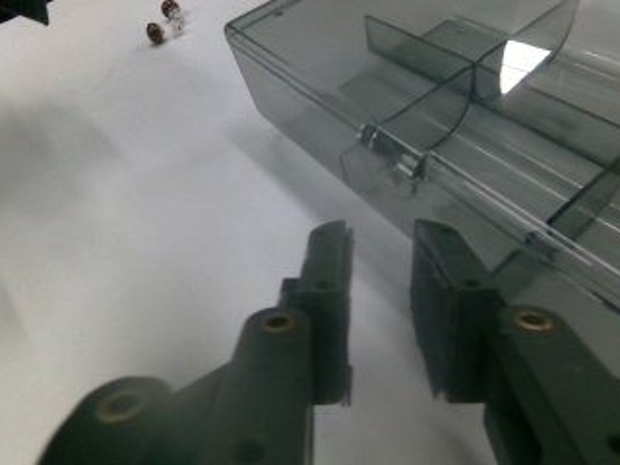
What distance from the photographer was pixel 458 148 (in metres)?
0.154

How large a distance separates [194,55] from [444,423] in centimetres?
22.9

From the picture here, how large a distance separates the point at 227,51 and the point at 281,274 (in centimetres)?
15.6

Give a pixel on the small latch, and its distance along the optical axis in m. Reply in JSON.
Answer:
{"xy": [390, 157], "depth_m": 0.101}

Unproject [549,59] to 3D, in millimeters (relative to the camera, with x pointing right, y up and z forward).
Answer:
(101, 73, 169)

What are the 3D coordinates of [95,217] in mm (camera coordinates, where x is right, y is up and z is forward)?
(-88, 6, 182)

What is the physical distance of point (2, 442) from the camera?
5.16 inches

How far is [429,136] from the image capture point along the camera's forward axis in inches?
6.31

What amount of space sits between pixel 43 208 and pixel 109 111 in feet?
0.215

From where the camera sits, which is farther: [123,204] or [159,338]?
[123,204]

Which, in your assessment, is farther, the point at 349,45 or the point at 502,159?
the point at 349,45

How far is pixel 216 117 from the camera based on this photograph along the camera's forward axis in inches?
8.04

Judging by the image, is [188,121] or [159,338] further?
[188,121]

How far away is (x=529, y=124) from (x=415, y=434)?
0.349 feet

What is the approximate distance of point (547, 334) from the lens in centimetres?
5.9

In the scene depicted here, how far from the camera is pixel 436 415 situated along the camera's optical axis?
104 mm

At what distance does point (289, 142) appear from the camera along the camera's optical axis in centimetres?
18.0

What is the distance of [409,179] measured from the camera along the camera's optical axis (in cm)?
9.2
